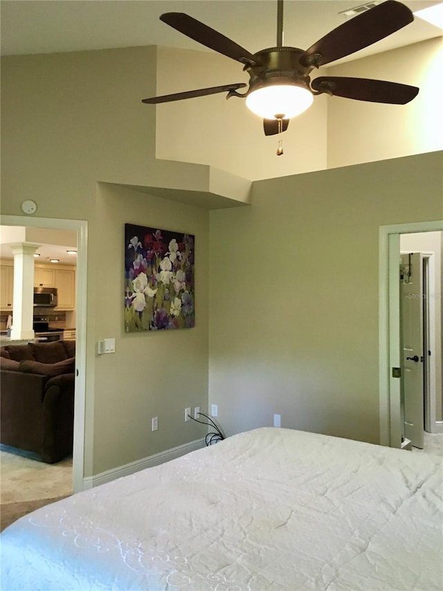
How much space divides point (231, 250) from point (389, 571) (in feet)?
11.2

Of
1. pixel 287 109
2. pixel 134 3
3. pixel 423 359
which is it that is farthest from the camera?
pixel 423 359

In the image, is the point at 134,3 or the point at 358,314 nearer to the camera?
the point at 134,3

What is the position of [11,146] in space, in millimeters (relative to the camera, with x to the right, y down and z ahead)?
(-1535, -1087, 3326)

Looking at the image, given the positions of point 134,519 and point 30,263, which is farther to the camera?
point 30,263

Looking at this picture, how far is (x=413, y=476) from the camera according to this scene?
2.00 meters

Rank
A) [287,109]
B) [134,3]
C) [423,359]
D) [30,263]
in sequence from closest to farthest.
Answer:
[287,109]
[134,3]
[423,359]
[30,263]

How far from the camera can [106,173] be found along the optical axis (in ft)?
11.6

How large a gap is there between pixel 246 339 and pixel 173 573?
3.12 metres

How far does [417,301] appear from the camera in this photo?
443cm

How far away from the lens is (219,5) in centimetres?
305

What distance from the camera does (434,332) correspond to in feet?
15.9

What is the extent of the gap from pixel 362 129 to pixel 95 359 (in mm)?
3632

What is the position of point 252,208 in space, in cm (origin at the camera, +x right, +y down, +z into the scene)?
(30, -82, 431)

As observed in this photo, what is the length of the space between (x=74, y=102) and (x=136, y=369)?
2173 mm

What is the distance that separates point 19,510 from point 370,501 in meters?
2.59

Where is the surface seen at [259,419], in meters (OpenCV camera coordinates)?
(0.36, 1.15, 4.21)

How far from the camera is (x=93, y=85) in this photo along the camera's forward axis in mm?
3543

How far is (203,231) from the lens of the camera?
4.54 metres

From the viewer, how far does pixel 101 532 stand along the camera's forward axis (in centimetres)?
148

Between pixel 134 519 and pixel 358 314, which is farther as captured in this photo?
pixel 358 314

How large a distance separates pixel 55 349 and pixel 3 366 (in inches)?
85.9

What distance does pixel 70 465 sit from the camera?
4.16 m
